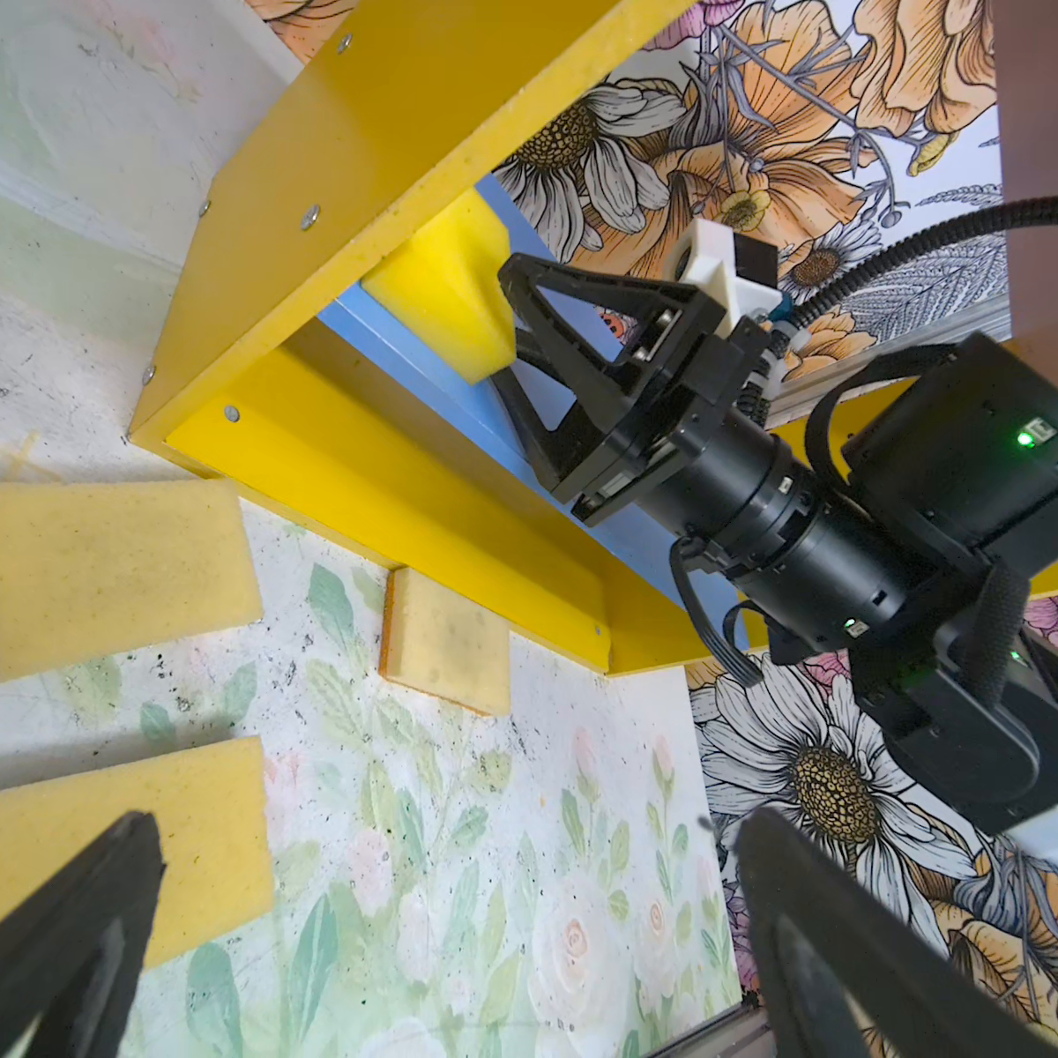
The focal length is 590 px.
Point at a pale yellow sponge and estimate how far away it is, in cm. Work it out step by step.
Position in the image: (94, 570)
Edge pixels: (82, 485), (120, 651)
Span in the image = √((120 − 82)² + (651 − 485)²) = 170 px
True span ≈ 6.7 cm
Distance = focal length × true span ÷ span in the image = 590 × 6.7 ÷ 170 = 23.3 cm
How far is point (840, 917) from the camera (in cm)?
7.5
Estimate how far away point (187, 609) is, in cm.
27.3
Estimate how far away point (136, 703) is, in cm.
26.4
